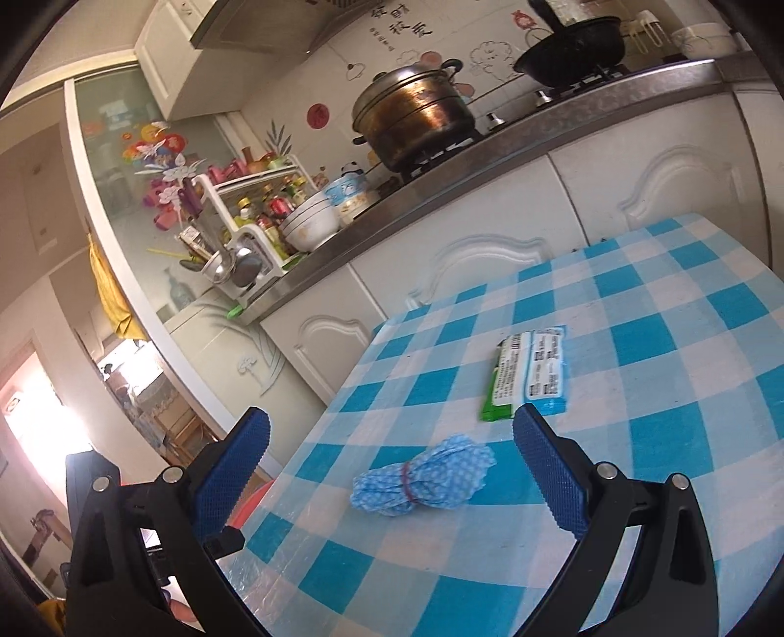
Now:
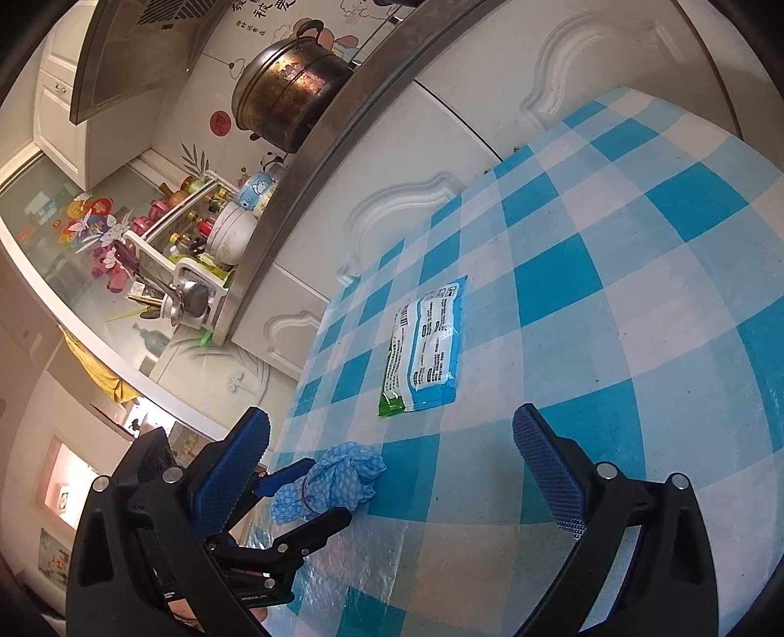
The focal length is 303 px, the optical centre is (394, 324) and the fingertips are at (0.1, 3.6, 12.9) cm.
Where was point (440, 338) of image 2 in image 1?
[553, 363]
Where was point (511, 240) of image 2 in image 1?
[605, 307]
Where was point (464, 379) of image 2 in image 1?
[573, 397]
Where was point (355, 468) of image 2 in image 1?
[481, 457]
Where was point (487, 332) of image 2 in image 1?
[591, 367]
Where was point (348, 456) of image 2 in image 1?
[468, 447]
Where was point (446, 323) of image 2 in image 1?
[558, 353]
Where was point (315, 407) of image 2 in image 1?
[378, 407]
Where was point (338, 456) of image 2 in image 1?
[455, 446]
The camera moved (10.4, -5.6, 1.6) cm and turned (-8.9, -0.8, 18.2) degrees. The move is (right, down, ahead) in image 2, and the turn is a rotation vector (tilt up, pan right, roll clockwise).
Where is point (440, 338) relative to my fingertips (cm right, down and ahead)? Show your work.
Same point in image 1: (553, 363)
Lens distortion: too large to triangulate
Depth ≈ 20.9 cm
Right of the camera = (x - centre x) × depth / focal length = (440 - 394) × 20.9 / 303 = 3.2 cm
Down from the camera = (y - centre y) × depth / focal length = (338 - 324) × 20.9 / 303 = 1.0 cm
Offset = (right, down, depth) - fingertips = (3.2, 1.0, 20.9) - (0.1, 3.6, 12.9) = (3.1, -2.6, 8.0) cm
Between the fingers? no
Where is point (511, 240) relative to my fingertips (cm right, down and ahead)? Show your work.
Same point in image 1: (605, 307)
Lens distortion: too large to triangulate
Depth ≈ 22.5 cm
Right of the camera ≈ 9.5 cm
Down from the camera ≈ -6.8 cm
Offset = (right, down, depth) - fingertips = (9.5, -6.8, 22.5) - (0.1, 3.6, 12.9) = (9.4, -10.4, 9.6) cm
Between the fingers? no
